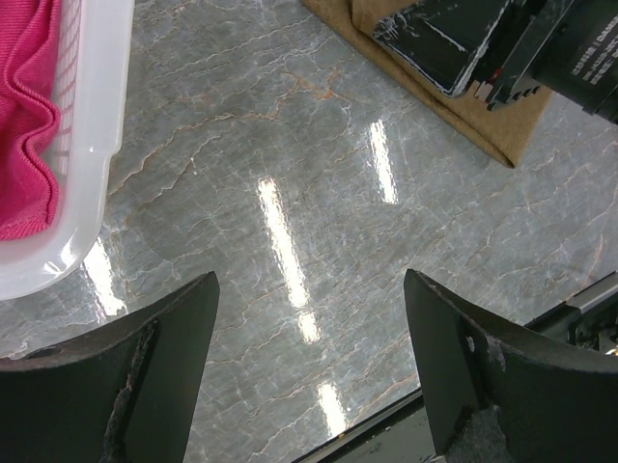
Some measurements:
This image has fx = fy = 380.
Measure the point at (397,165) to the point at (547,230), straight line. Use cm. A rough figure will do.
Approx. 23 cm
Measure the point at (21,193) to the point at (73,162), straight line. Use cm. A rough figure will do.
Approx. 5 cm
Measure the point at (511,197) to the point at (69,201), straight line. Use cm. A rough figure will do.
Approx. 40 cm
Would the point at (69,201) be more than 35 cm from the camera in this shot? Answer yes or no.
No
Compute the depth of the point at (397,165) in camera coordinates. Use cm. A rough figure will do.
Approx. 33 cm
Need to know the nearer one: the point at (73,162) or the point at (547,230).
The point at (73,162)
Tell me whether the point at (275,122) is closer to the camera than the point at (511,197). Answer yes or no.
Yes
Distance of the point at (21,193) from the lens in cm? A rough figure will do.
Approx. 18 cm
